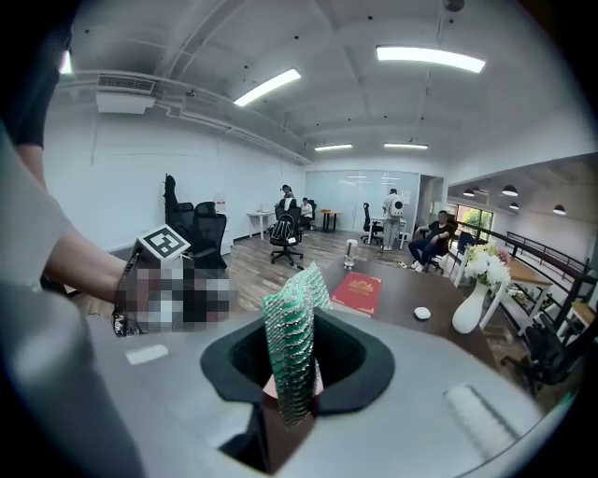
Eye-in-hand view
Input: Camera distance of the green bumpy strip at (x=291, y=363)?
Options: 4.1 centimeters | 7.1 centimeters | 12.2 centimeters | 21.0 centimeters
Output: 7.1 centimeters
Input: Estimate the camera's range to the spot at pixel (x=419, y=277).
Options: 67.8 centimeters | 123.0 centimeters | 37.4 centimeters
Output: 67.8 centimeters
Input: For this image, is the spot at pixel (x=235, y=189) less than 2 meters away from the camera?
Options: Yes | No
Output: No
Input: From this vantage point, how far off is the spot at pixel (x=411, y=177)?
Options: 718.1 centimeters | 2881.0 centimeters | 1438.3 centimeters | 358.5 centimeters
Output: 358.5 centimeters
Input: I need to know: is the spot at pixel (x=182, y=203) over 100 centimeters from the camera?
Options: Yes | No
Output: Yes
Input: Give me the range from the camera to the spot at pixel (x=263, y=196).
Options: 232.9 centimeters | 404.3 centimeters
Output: 404.3 centimeters
